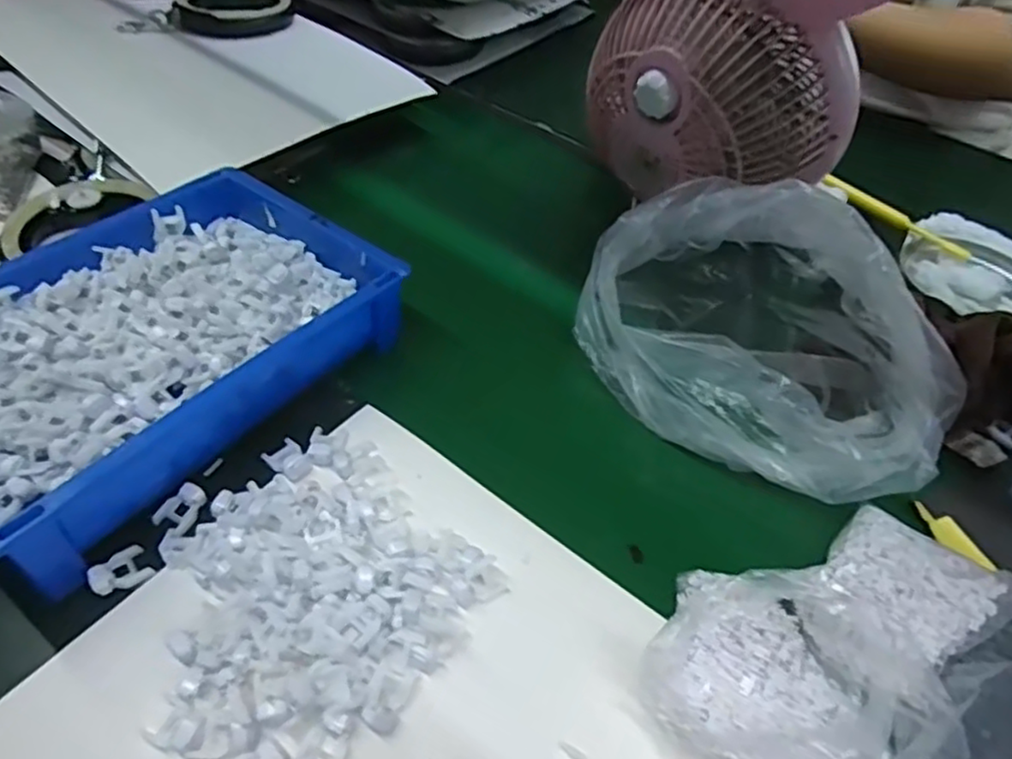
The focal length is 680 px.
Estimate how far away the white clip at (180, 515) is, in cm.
41.4
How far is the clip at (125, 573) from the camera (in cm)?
38.2
